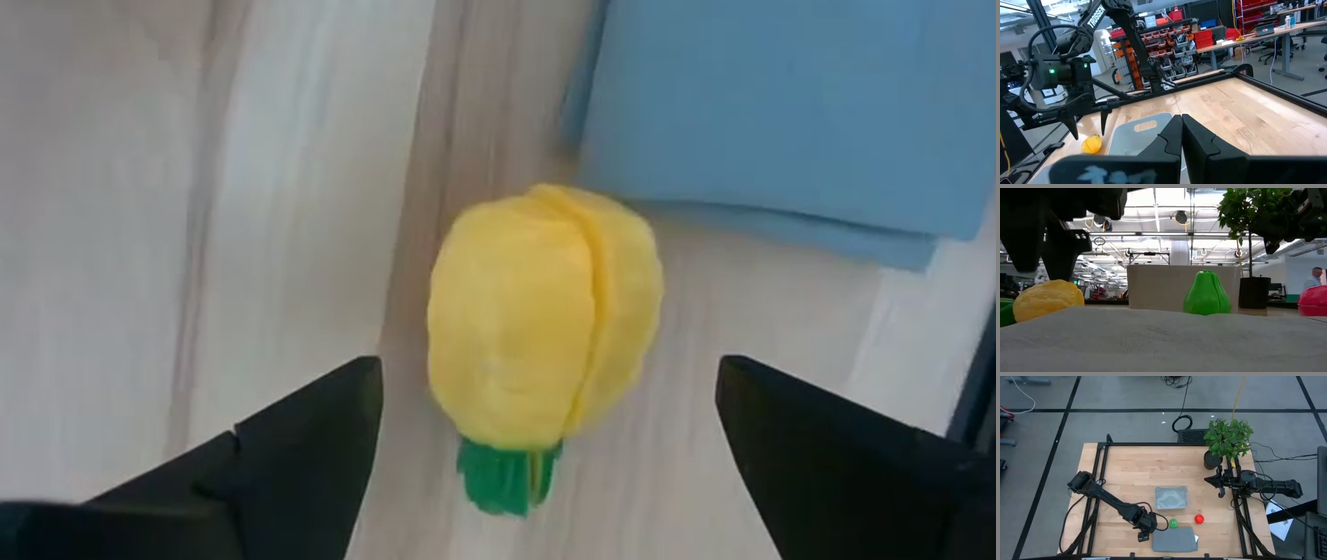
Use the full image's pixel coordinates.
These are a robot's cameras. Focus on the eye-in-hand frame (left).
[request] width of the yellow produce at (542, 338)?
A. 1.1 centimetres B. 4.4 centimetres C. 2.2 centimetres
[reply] B
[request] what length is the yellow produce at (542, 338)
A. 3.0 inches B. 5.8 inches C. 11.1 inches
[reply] A
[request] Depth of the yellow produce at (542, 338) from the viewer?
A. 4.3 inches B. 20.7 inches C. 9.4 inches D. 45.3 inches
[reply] A
